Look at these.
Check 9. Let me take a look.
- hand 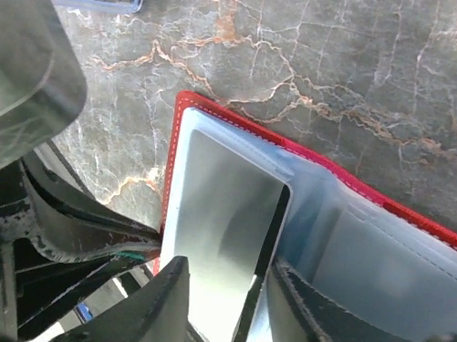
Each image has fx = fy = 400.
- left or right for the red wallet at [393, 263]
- right
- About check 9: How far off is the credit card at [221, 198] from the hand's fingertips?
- approximately 2.5 centimeters
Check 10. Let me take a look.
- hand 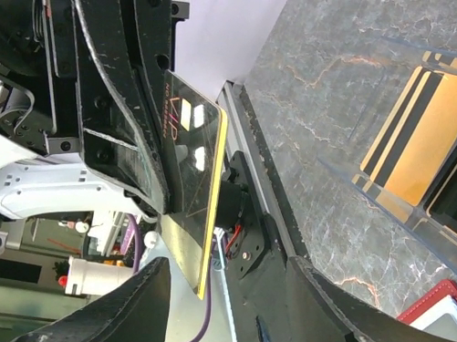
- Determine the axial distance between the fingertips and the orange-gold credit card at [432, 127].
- approximately 13.1 centimeters
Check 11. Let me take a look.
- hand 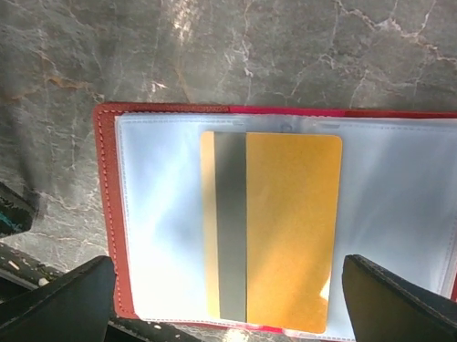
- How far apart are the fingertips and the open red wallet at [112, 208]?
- approximately 6.5 centimeters
